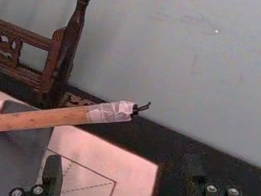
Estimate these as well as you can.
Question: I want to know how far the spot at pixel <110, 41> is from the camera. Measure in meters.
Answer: 0.420

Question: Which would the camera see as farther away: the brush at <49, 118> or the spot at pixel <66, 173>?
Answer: spot at pixel <66, 173>

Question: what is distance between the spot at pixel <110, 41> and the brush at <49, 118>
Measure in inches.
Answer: 8.7

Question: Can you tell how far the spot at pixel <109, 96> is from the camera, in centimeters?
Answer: 45.9

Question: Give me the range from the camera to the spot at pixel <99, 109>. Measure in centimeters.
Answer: 22.0

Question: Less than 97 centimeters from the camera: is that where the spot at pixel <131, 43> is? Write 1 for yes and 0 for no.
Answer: 1

